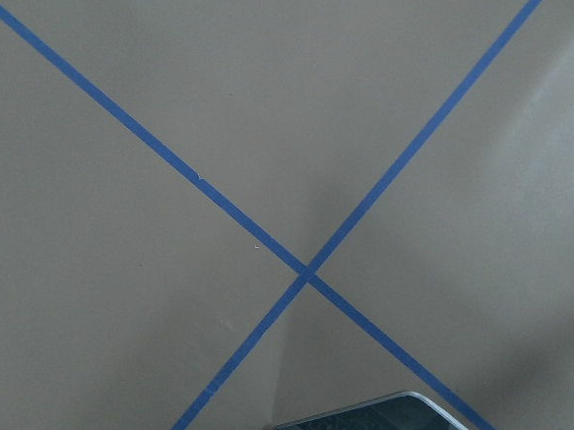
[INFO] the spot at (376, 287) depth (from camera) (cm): 42.6
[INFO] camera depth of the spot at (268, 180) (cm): 42.7
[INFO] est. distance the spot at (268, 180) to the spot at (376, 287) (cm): 14.2
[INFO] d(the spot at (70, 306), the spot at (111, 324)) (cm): 4.0
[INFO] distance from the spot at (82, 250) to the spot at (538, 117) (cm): 45.1
